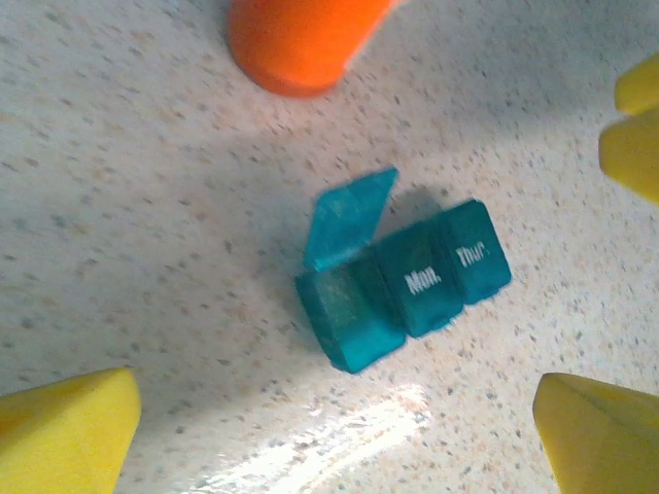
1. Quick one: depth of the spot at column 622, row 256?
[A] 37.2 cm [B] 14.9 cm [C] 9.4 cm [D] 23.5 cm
D
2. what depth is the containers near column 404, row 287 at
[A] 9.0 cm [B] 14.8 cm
B
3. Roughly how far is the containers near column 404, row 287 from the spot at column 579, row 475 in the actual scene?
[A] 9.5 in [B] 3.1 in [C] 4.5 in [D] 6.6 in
B
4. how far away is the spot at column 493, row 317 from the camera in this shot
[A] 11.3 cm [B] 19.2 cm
B
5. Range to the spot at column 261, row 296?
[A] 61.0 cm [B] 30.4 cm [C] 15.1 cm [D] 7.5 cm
C
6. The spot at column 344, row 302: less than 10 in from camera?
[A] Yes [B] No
A
